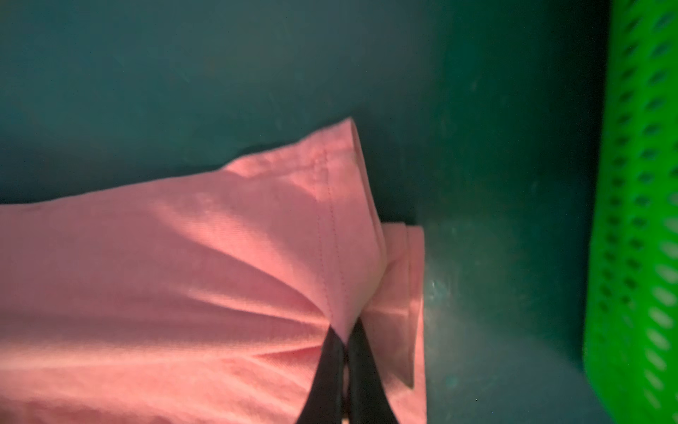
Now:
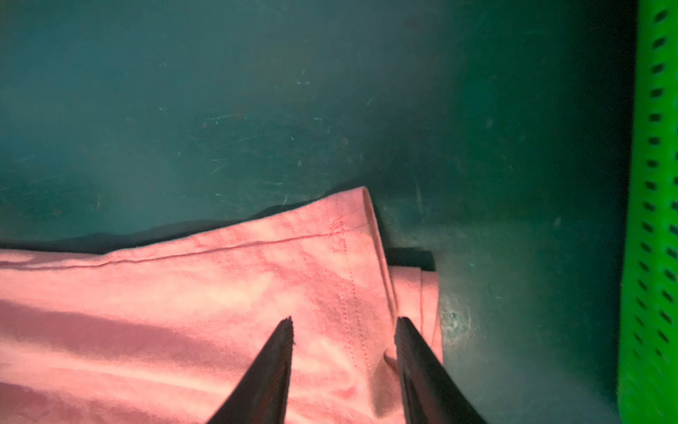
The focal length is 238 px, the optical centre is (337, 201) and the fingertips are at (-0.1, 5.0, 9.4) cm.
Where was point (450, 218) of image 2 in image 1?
[433, 183]
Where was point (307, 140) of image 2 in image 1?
[288, 100]
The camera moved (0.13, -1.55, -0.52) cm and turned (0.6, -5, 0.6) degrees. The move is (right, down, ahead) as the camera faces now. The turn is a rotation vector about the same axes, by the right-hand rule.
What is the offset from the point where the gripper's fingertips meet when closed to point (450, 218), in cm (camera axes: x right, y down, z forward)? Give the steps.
In image 1: (433, 183)
Lens distortion: small
With the camera's turn undone = (433, 183) rotated by (-0.6, 5, -0.6) degrees = (458, 184)
Shift in y = 184 - 218 = -34 px
Pixels from centre = 184 - 201 = -17 px
Depth = (focal length * move down - pixels from centre * move ahead) / shift = (238 * (-1.55) - (-17) * (-0.52)) / (-34) = (-368.9 - 8.84) / (-34) = -377.74 / (-34) = 11.1 cm
Right of the camera = (x - centre x) * depth / focal length = (450 - 337) * 11.1 / 238 = 5.3 cm
Down from the camera = (y - centre y) * depth / focal length = (218 - 201) * 11.1 / 238 = 0.8 cm
From the fingertips = (right, down, depth) - fingertips = (5.3, 0.8, 11.1) - (-0.1, 5.0, 9.4) = (5.4, -4.2, 1.7) cm
Would the fingertips close on that exact spot? no
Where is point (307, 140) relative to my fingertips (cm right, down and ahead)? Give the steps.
In image 1: (288, 100)
Lens distortion: small
With the camera's turn undone = (288, 100) rotated by (-0.6, 5, -0.6) degrees = (308, 105)
Shift in y = 105 - 140 = -35 px
Pixels from centre = 105 - 201 = -96 px
Depth = (focal length * move down - pixels from centre * move ahead) / shift = (238 * (-1.55) - (-96) * (-0.52)) / (-35) = (-368.9 - 49.92) / (-35) = -418.82 / (-35) = 12.0 cm
Right of the camera: about -1.5 cm
Down from the camera: about -2.9 cm
From the fingertips = (right, down, depth) - fingertips = (-1.5, -2.9, 12.0) - (-0.1, 5.0, 9.4) = (-1.4, -7.9, 2.6) cm
Would the fingertips close on that exact spot? no
